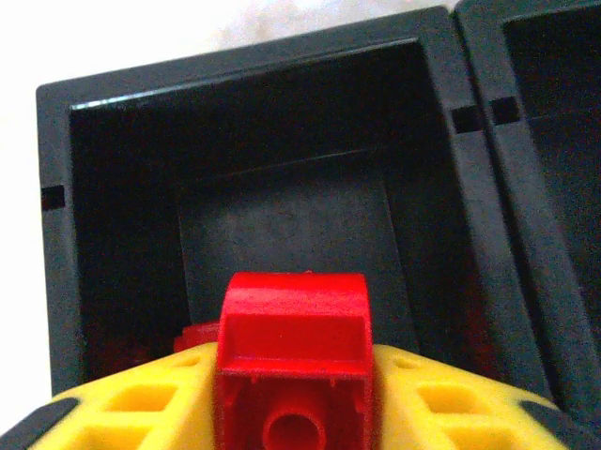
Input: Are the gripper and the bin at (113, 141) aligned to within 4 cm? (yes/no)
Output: No.
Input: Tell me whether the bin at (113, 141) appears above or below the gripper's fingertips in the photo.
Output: Above.
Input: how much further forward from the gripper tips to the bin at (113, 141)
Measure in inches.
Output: 2.0 in.
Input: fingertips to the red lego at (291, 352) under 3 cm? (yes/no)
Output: Yes.
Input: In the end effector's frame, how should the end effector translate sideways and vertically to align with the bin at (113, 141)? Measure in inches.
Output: 2.4 in to the left / 1.8 in up.
